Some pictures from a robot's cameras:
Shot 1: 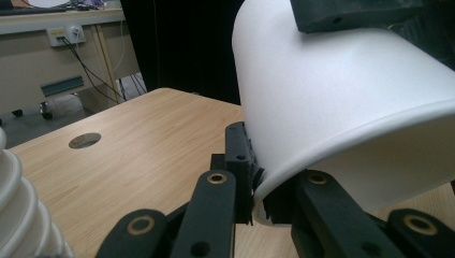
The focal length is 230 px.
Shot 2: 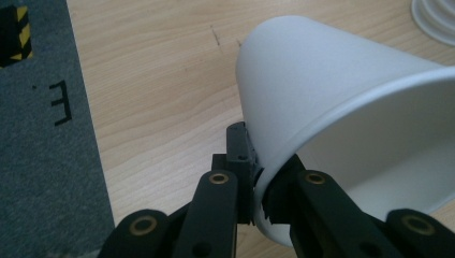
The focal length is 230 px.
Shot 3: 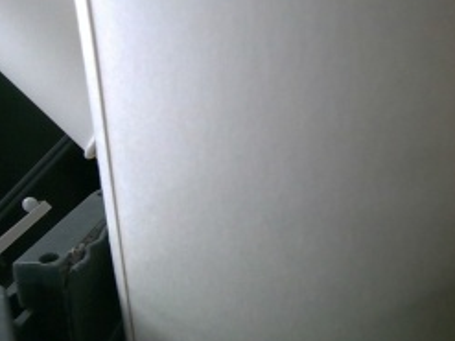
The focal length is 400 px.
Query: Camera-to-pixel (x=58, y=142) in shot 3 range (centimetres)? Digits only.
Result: 136.6
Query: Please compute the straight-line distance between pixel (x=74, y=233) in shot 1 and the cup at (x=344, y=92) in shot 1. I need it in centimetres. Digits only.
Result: 28.4
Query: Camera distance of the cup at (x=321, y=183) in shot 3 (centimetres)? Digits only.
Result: 5.1
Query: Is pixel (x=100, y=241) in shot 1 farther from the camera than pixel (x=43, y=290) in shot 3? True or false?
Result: true
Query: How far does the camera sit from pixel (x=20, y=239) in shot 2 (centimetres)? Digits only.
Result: 86.8
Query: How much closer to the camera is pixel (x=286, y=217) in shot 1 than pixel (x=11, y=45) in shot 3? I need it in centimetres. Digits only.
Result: 12.7
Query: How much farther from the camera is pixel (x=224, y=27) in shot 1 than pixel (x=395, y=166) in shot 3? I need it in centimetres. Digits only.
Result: 118.0
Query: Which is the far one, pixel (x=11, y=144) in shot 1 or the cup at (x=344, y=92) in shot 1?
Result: pixel (x=11, y=144) in shot 1
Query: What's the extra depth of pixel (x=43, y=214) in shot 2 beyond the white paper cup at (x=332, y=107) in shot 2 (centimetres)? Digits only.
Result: 81.8
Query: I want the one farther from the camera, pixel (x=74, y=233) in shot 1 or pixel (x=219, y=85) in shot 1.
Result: pixel (x=219, y=85) in shot 1
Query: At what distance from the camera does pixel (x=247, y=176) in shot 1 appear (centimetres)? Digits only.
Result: 7.9
